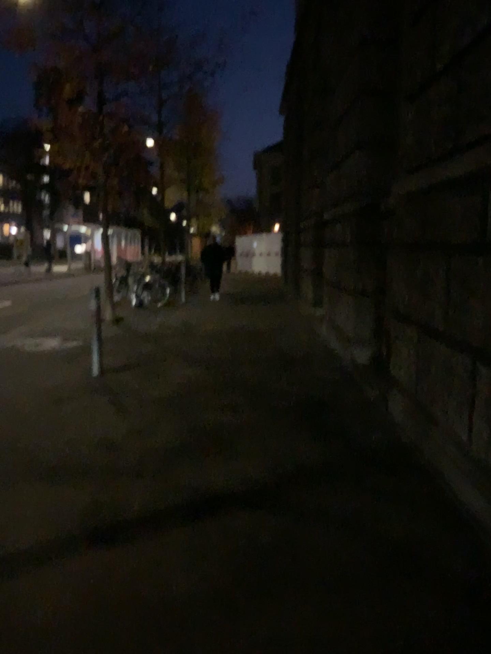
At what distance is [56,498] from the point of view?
2906mm

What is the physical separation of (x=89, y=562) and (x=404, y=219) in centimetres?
295

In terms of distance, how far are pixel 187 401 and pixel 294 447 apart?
1.35m

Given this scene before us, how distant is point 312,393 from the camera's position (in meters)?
4.84

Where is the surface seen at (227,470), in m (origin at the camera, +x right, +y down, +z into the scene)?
(-0.10, 0.89, 3.23)

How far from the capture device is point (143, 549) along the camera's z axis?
240cm

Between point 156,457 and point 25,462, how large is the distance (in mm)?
808

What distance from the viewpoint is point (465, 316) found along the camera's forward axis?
2.90 metres

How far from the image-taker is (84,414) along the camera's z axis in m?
4.35

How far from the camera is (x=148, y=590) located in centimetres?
211

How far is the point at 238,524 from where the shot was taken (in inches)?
103

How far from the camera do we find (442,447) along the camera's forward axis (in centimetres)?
312

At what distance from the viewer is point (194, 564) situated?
2.28 meters

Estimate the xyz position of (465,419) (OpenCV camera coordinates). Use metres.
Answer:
(1.15, 0.52, 2.86)

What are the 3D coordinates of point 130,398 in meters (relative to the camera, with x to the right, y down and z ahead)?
(-0.99, 0.69, 4.77)
